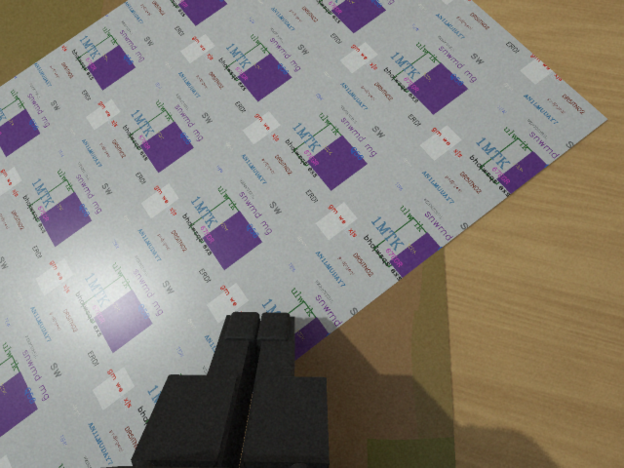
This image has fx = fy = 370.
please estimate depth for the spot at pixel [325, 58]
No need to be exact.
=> 186 millimetres
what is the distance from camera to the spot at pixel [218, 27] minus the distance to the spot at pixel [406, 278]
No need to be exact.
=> 40 millimetres
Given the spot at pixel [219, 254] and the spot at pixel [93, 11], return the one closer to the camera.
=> the spot at pixel [219, 254]
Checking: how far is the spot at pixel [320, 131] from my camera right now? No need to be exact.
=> 177 millimetres
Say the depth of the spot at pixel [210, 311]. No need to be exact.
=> 162 millimetres
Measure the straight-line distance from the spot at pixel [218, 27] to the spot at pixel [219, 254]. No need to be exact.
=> 122 millimetres
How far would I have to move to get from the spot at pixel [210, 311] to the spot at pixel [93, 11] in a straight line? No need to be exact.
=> 183 millimetres
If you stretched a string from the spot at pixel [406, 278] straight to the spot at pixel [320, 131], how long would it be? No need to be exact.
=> 79 millimetres
